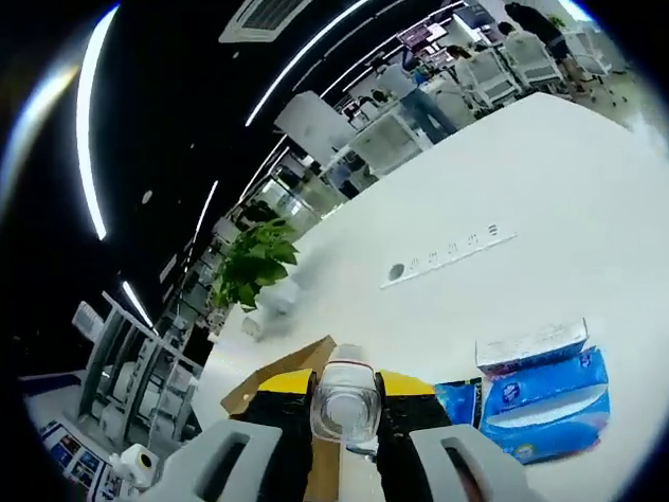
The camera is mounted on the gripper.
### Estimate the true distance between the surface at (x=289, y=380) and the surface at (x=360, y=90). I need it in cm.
635.9cm

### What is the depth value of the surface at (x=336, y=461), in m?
0.223m

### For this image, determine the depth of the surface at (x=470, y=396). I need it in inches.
6.3in

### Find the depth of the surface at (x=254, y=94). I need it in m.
3.031m

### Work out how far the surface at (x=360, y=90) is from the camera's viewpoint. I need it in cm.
474.0cm

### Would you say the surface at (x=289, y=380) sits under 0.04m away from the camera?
no

